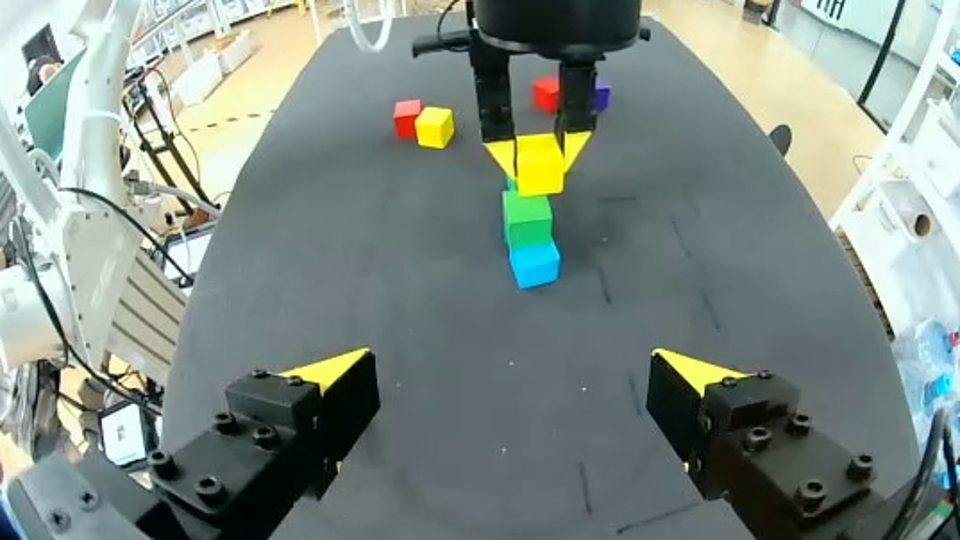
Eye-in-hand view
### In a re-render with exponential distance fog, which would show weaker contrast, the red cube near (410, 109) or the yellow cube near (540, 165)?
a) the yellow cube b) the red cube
b

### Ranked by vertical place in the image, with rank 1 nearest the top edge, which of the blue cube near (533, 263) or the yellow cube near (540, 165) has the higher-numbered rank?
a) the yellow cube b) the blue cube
b

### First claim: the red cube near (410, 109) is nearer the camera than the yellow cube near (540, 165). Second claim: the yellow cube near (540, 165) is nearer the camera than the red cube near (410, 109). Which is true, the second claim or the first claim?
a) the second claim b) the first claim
a

